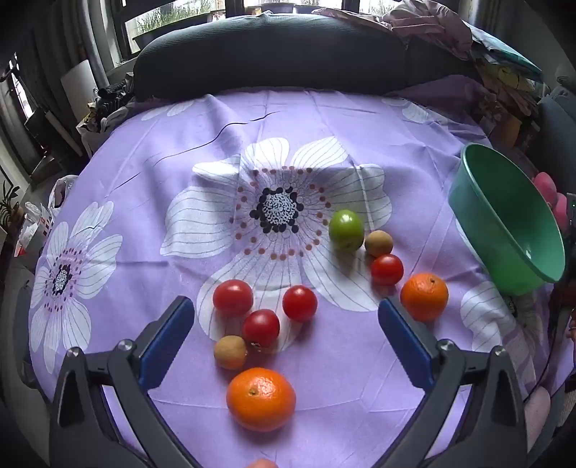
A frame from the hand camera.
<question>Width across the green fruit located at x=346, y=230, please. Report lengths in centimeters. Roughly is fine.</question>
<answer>Approx. 3 cm.</answer>
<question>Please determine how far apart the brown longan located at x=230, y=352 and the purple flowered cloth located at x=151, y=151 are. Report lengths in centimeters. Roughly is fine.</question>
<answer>Approx. 32 cm.</answer>
